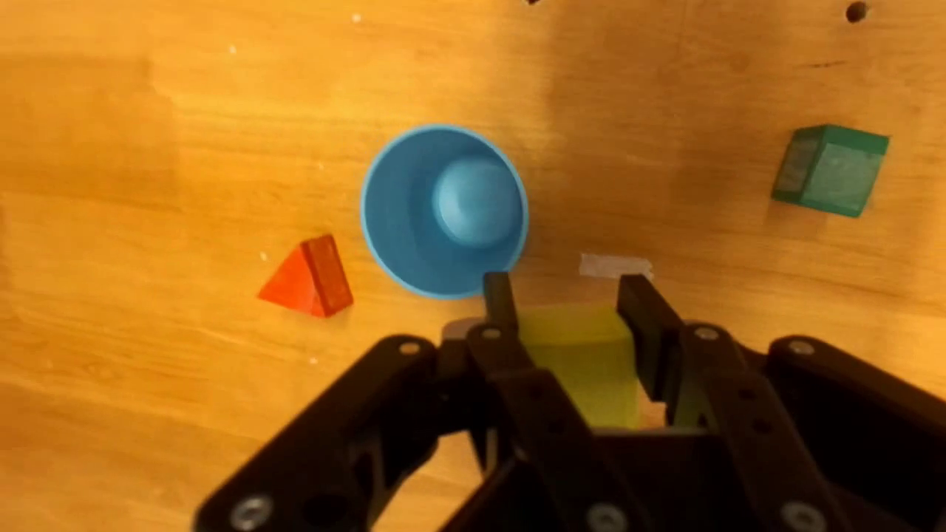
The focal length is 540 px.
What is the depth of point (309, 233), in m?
0.35
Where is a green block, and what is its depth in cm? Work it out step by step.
Location: (836, 154)
Edges: (820, 210), (840, 127)
Apparent span = sqrt((840 - 820)^2 + (210 - 127)^2) = 85 px
Real span: about 3.8 cm
Distance from the camera = focal length * real span / apparent span = 540 * 3.8 / 85 = 24.1 cm
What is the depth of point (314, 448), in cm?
8.8
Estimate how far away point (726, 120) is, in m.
0.29
